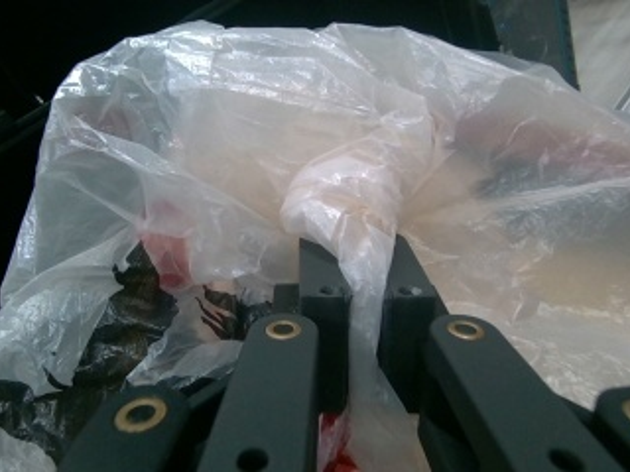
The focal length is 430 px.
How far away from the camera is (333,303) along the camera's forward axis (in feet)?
0.271

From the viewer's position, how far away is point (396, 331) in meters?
0.083

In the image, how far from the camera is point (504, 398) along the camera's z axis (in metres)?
0.058

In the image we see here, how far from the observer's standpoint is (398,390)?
0.086 meters

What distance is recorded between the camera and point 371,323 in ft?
0.287
